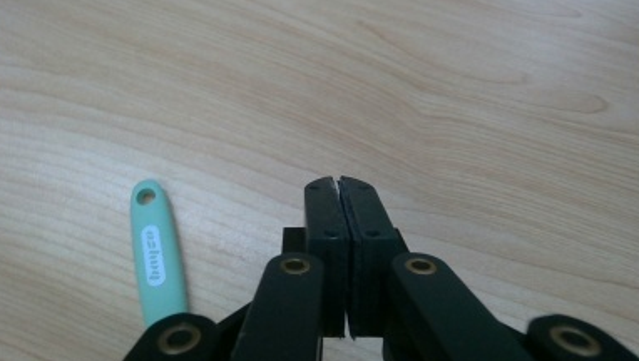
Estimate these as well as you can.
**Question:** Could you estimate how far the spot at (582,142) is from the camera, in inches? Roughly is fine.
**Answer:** The spot at (582,142) sits about 7 in away.

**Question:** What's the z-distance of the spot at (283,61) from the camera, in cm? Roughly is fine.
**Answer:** Somewhere near 19 cm.

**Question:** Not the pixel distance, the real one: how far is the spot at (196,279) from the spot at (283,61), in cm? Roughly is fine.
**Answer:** About 12 cm apart.

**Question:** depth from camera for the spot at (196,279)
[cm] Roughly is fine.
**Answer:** 15 cm or so.

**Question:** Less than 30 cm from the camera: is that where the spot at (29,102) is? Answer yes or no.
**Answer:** yes

